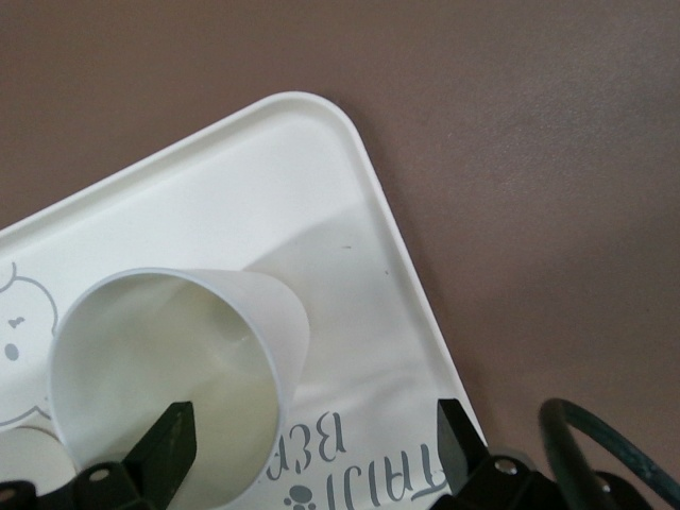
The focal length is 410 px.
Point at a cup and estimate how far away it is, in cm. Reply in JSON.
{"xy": [154, 337], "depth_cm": 17.0}
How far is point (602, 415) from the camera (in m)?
0.18
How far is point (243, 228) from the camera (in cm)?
20.1
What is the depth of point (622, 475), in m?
0.19
